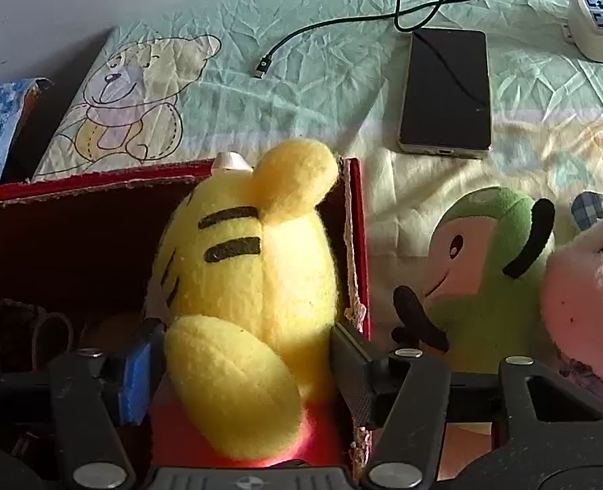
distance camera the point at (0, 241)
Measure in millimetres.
258 millimetres.
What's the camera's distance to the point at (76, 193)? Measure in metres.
0.222 metres.
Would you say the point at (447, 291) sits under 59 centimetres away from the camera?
Yes.
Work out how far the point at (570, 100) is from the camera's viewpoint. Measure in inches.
15.0 inches.
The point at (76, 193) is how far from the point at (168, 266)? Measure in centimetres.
11.5 centimetres.
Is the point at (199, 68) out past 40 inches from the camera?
No.
